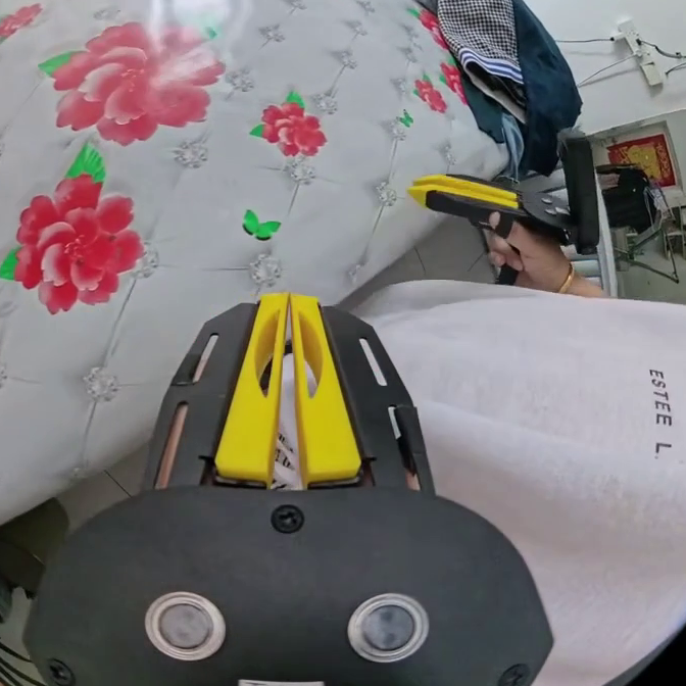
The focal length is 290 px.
So how far away from us is the spot at (x=155, y=119) in this picture? In inches, please. Tell me briefly. Answer: About 7.8 inches from the camera.
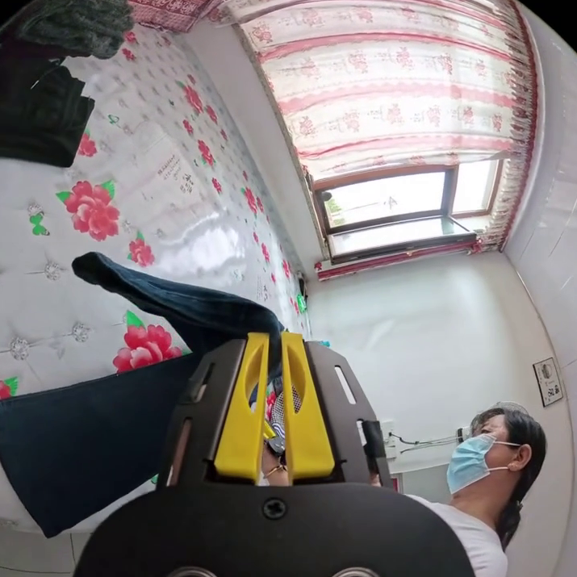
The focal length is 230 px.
So how far away from us is the spot at (x=405, y=297) in this picture? In inches, please. Tell me briefly. Answer: About 96.4 inches from the camera.
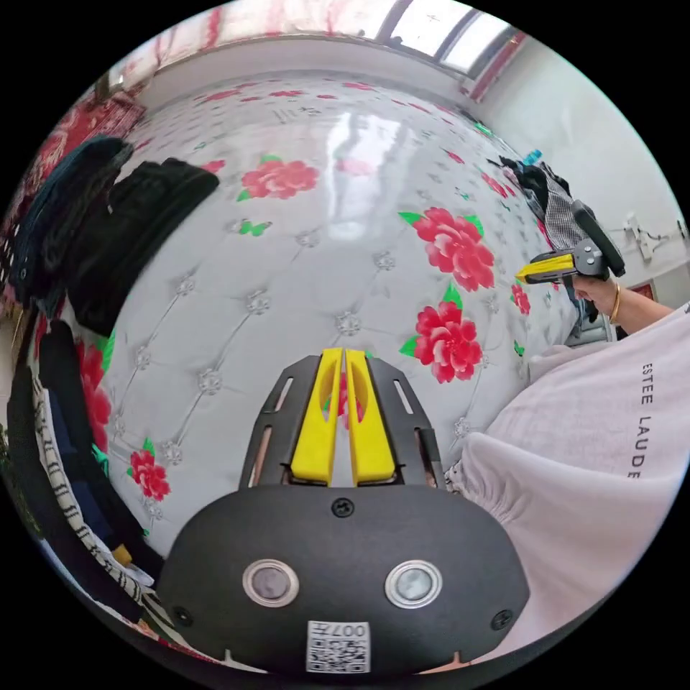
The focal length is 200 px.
So how far away from us is the spot at (x=318, y=298) in this picture? In inches, please. Tell me briefly. Answer: About 10.9 inches from the camera.
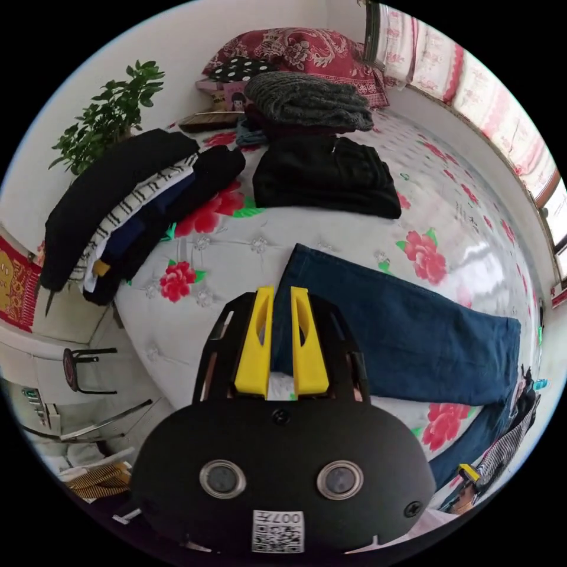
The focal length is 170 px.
So how far away from us is the spot at (x=273, y=253) in this picture? In inches, please. Tell me briefly. Answer: About 12.3 inches from the camera.
